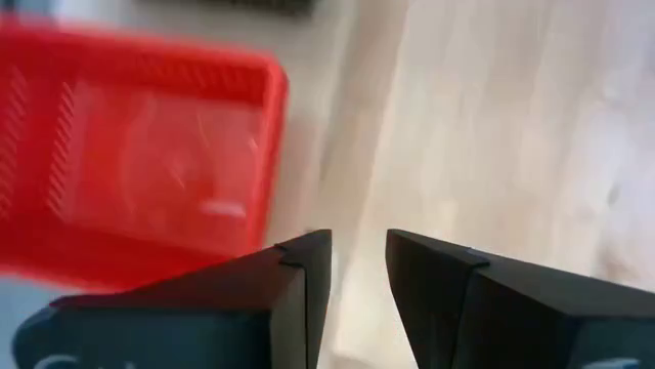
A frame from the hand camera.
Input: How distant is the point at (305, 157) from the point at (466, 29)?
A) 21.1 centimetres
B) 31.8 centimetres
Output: A)
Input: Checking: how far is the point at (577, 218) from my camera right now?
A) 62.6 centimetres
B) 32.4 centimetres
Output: B)
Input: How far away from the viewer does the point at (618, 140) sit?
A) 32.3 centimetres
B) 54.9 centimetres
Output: A)
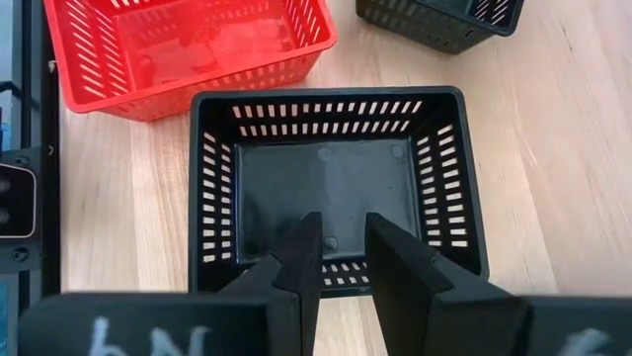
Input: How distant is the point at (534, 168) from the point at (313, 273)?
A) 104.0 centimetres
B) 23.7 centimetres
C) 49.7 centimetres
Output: B)
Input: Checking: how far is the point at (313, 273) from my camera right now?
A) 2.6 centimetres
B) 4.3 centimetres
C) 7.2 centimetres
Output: C)
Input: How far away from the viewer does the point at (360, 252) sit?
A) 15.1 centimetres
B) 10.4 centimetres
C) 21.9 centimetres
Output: C)
